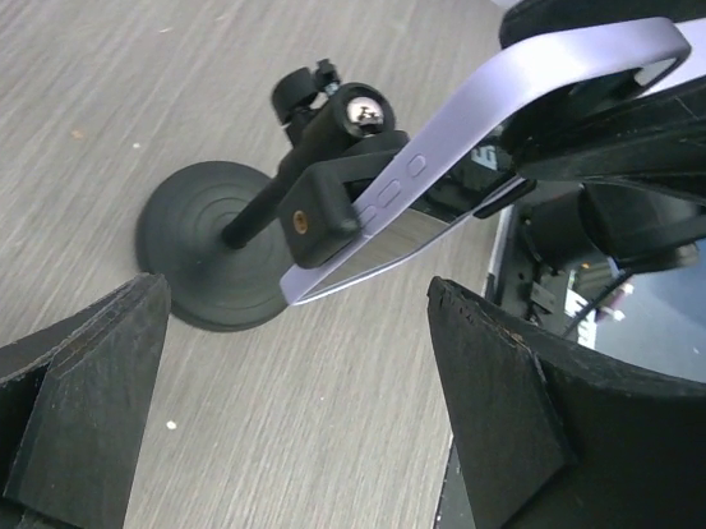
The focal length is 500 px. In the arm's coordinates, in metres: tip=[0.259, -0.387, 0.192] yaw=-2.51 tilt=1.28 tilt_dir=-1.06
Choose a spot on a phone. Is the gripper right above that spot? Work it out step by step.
Phone: pixel (435, 152)
Spot straight below the gripper: (184, 355)
Error right in the image ≈ 0.013 m
Error up in the image ≈ 0.021 m
Image right, in the arm's axes = (cos(yaw), sin(yaw)) = (cos(-2.51), sin(-2.51)) = (-0.807, -0.590)
Image up, in the arm's axes = (-sin(yaw), cos(yaw)) = (0.590, -0.807)
Move = error right × image right + error up × image up = 0.013 × (-0.807, -0.590) + 0.021 × (0.590, -0.807) = (0.002, -0.025) m
Goal = tip + move = (0.259, -0.387) + (0.002, -0.025) = (0.261, -0.412) m
Length of the move = √(0.002² + (-0.025)²) = 0.025 m
Lined up (within 0.02 m)? 0.025 ≥ 0.02, so no
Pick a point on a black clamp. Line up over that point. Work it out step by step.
Black clamp: pixel (314, 203)
Spot straight below the gripper: (184, 355)
Error right in the image ≈ -0.001 m
Error up in the image ≈ 0.021 m
Image right, in the arm's axes = (cos(yaw), sin(yaw)) = (cos(-2.51), sin(-2.51)) = (-0.807, -0.590)
Image up, in the arm's axes = (-sin(yaw), cos(yaw)) = (0.590, -0.807)
Move = error right × image right + error up × image up = -0.001 × (-0.807, -0.590) + 0.021 × (0.590, -0.807) = (0.013, -0.016) m
Goal = tip + move = (0.259, -0.387) + (0.013, -0.016) = (0.272, -0.403) m
Length of the move = √(0.013² + (-0.016)²) = 0.021 m
Lined up already (within 0.02 m)? 0.021 ≥ 0.02, so no
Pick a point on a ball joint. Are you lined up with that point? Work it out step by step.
Ball joint: pixel (355, 114)
Spot straight below the gripper: (184, 355)
Error right in the image ≈ 0.018 m
Error up in the image ≈ 0.061 m
Image right, in the arm's axes = (cos(yaw), sin(yaw)) = (cos(-2.51), sin(-2.51)) = (-0.807, -0.590)
Image up, in the arm's axes = (-sin(yaw), cos(yaw)) = (0.590, -0.807)
Move = error right × image right + error up × image up = 0.018 × (-0.807, -0.590) + 0.061 × (0.590, -0.807) = (0.021, -0.060) m
Goal = tip + move = (0.259, -0.387) + (0.021, -0.060) = (0.280, -0.447) m
Length of the move = √(0.021² + (-0.060)²) = 0.064 m
Lined up (within 0.02 m)? 0.064 ≥ 0.02, so no
